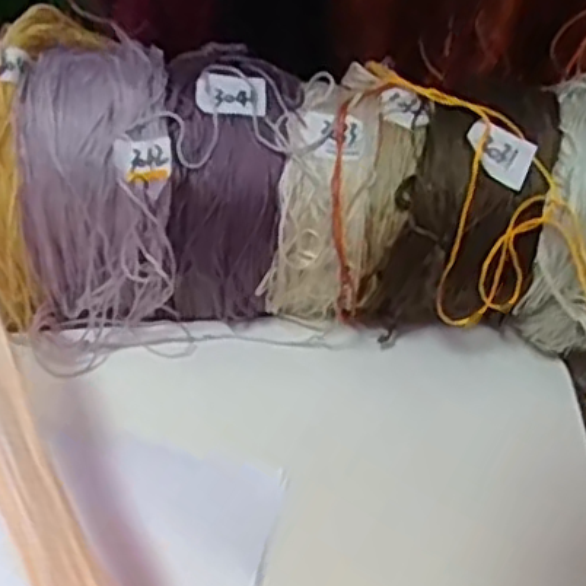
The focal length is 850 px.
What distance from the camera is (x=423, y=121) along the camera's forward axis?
0.35 metres

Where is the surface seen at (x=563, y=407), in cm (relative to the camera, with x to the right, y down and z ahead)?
(12.4, 5.3, 38.3)

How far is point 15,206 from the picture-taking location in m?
0.36

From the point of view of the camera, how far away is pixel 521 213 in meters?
0.34

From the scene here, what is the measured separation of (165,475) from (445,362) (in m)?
0.14

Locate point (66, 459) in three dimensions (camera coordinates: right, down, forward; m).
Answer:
(-0.097, 0.072, 0.370)

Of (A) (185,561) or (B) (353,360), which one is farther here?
(B) (353,360)

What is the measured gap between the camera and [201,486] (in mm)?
368

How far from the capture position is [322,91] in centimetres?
36.1

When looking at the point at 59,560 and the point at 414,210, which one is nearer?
the point at 59,560

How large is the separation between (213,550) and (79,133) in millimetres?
179

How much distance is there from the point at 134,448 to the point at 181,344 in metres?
0.06

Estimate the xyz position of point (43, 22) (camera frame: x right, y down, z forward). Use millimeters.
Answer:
(-103, -112, 369)

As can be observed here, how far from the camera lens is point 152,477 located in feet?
1.21

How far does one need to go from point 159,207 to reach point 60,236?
0.167ft

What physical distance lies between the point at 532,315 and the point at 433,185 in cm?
7.9

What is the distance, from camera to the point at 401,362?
40.2 cm

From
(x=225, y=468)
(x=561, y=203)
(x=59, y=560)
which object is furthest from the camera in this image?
(x=225, y=468)

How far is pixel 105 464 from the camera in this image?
373 mm

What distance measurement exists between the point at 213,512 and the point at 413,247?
14.0 cm

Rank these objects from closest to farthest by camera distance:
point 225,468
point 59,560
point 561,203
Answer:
point 59,560 → point 561,203 → point 225,468

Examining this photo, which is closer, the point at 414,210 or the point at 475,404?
the point at 414,210

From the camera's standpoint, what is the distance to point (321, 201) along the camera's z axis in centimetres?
35.1
